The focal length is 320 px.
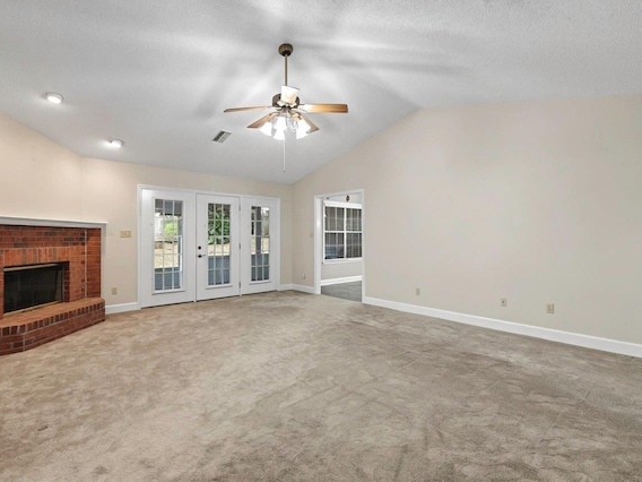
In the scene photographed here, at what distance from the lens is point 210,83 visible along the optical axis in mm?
3633

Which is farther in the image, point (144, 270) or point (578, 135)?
point (144, 270)

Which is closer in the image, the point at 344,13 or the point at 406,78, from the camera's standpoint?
the point at 344,13

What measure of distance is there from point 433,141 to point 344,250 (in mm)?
4392

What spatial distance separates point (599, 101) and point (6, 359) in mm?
6877

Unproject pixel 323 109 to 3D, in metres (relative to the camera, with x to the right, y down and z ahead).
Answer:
(0.02, -1.27, 3.11)

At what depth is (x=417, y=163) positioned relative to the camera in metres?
5.25

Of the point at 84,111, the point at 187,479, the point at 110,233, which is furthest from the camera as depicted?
the point at 110,233

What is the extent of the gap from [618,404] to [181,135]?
555 centimetres

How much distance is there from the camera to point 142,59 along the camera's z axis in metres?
3.04

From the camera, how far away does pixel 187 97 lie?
3.82m

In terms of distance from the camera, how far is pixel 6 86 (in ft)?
10.2

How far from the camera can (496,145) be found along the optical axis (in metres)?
4.47

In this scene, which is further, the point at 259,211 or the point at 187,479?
the point at 259,211

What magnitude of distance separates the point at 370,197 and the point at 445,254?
1.69 metres

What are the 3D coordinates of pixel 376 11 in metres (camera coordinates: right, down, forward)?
(0.44, -1.83, 2.60)

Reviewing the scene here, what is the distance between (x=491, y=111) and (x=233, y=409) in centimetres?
472

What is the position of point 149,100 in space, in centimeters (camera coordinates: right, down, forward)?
(-205, -168, 374)

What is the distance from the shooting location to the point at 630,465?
6.03 feet

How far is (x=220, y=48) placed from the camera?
3.08 metres

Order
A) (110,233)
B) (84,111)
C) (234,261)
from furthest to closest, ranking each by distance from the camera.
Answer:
(234,261)
(110,233)
(84,111)

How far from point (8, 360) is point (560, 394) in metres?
5.01

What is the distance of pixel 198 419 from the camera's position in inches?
84.2
